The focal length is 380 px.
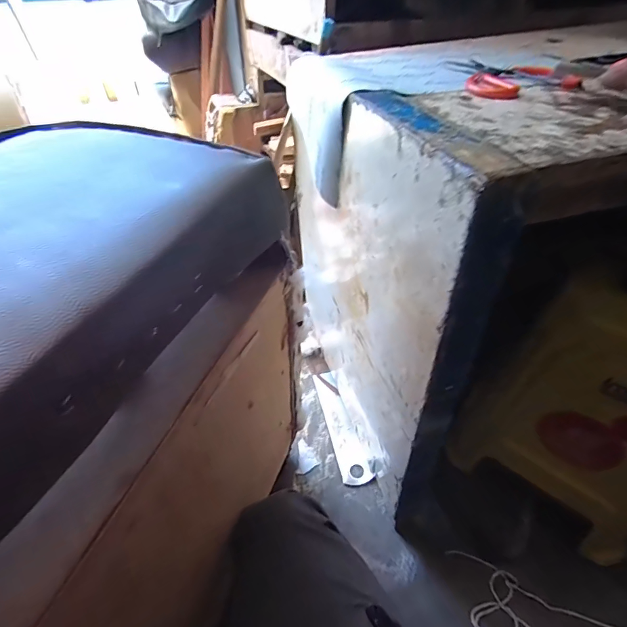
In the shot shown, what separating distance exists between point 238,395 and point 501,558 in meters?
0.660

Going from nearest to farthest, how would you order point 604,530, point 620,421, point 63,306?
point 63,306 < point 620,421 < point 604,530

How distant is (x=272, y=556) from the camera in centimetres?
50.8

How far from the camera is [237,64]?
61.16 inches

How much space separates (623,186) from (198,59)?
201.5 cm

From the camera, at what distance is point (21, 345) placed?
0.653 ft

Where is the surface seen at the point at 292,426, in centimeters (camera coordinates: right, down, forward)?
(-3.8, 20.8, 69.8)

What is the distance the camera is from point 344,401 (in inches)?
37.52

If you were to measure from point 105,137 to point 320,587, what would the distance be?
57.9 centimetres

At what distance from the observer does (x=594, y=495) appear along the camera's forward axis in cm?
65.3

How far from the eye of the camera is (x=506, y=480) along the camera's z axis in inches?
31.20

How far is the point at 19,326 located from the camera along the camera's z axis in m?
0.205

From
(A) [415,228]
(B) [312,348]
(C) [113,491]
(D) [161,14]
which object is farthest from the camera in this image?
(D) [161,14]

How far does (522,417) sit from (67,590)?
0.706 m

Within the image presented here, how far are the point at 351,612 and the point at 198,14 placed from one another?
6.755 ft

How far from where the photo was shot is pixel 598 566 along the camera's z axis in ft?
2.306

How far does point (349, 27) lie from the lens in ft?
2.461

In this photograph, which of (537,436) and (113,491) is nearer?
(113,491)

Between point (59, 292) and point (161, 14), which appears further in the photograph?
point (161, 14)

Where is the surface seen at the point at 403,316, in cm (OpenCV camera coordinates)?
(11.0, 0.4, 46.4)

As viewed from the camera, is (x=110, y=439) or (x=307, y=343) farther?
(x=307, y=343)

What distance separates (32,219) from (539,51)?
794mm

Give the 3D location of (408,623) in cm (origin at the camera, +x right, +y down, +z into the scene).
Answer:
(16.7, 54.5, 66.5)
